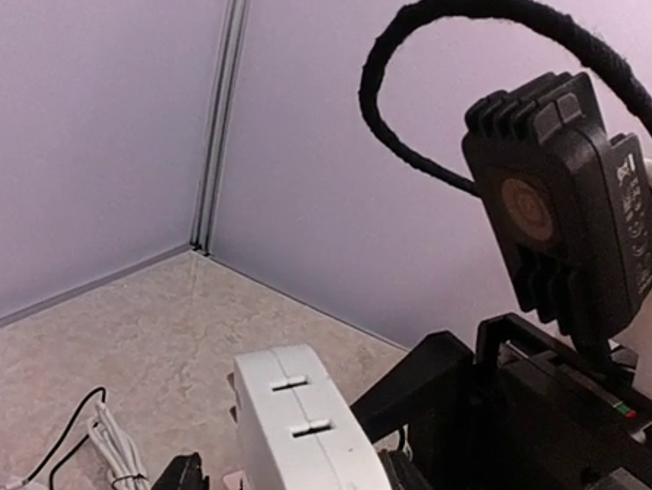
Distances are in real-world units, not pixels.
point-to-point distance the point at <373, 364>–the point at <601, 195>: 72.1 cm
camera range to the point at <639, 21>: 60.3 cm
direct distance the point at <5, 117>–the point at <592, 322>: 67.8 cm
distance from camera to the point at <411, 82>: 79.3 cm
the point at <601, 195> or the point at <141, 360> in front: the point at <601, 195>
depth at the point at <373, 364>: 78.0 cm
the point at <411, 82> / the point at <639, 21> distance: 37.6 cm
